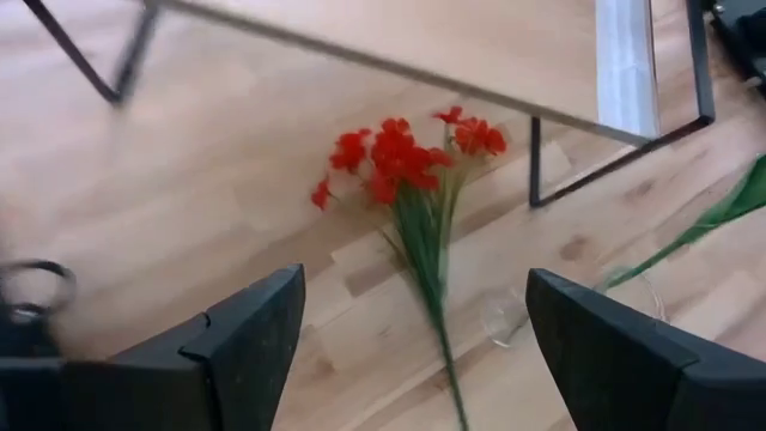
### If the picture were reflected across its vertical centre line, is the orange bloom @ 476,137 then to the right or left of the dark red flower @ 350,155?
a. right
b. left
b.

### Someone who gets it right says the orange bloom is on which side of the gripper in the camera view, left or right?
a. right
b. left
a.

